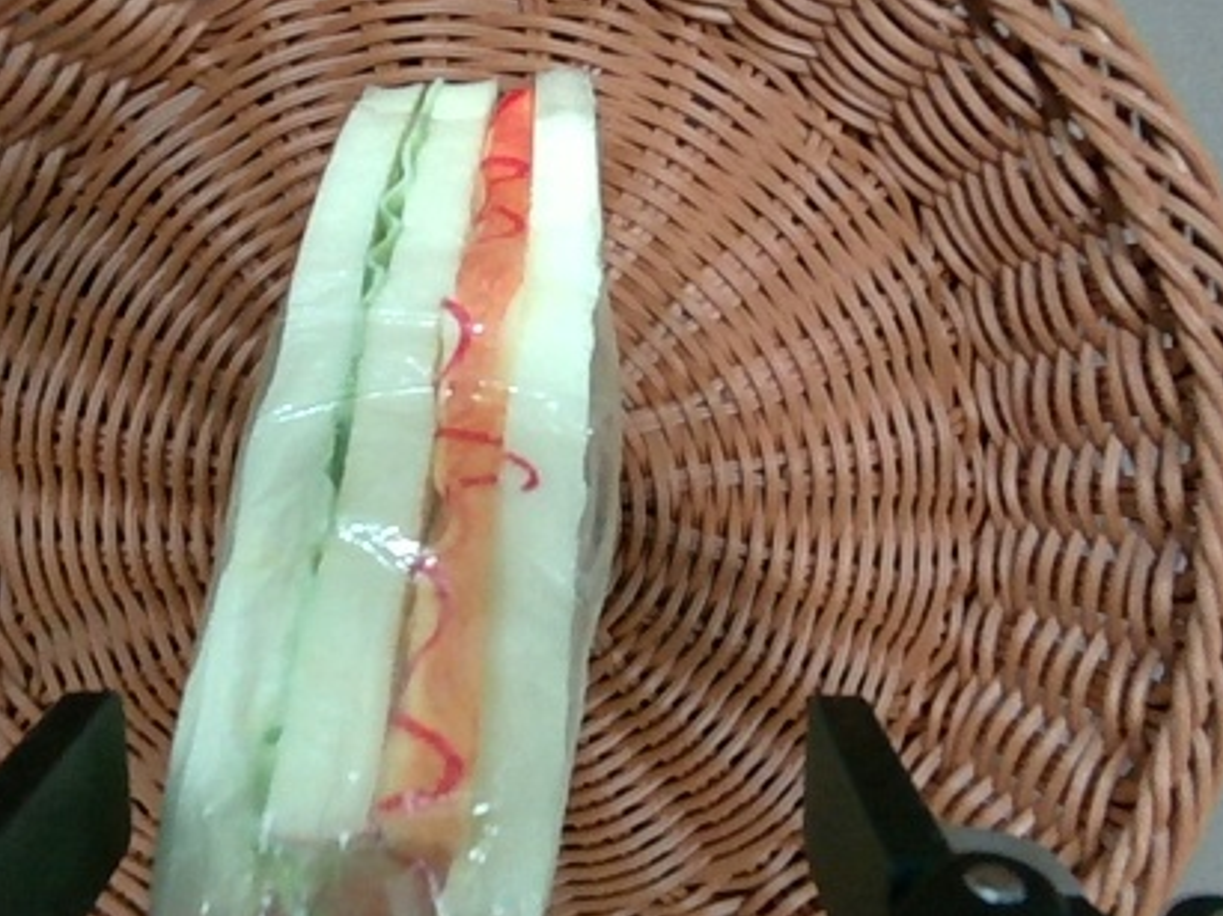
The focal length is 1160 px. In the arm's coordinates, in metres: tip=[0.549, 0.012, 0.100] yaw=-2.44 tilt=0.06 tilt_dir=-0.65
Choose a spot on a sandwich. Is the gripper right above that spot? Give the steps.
Sandwich: pixel (424, 533)
Going straight down, the gripper lands at: (475, 711)
Offset right in the image ≈ -0.007 m
Offset up in the image ≈ 0.027 m
Image right, in the arm's axes = (cos(yaw), sin(yaw)) = (cos(-2.44), sin(-2.44)) = (-0.764, -0.645)
Image up, in the arm's axes = (-sin(yaw), cos(yaw)) = (0.645, -0.764)
Move = offset right × image right + offset up × image up = -0.007 × (-0.764, -0.645) + 0.027 × (0.645, -0.764) = (0.023, -0.016) m
New position = tip + move = (0.549, 0.012) + (0.023, -0.016) = (0.572, -0.004) m
Distance to move = √(0.023² + (-0.016)²) = 0.028 m
Lined up (within 0.02 m)? 0.028 ≥ 0.02, so no
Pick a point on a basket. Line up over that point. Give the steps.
Basket: pixel (944, 212)
Going straight down, the gripper lands at: (475, 711)
Offset right in the image ≈ 0.091 m
Offset up in the image ≈ 0.070 m
Image right, in the arm's axes = (cos(yaw), sin(yaw)) = (cos(-2.44), sin(-2.44)) = (-0.764, -0.645)
Image up, in the arm's axes = (-sin(yaw), cos(yaw)) = (0.645, -0.764)
Move = offset right × image right + offset up × image up = 0.091 × (-0.764, -0.645) + 0.070 × (0.645, -0.764) = (-0.024, -0.112) m
New position = tip + move = (0.549, 0.012) + (-0.024, -0.112) = (0.525, -0.100) m
Distance to move = √((-0.024)² + (-0.112)²) = 0.115 m
Lined up before the move (within 0.02 m)? 0.115 ≥ 0.02, so no
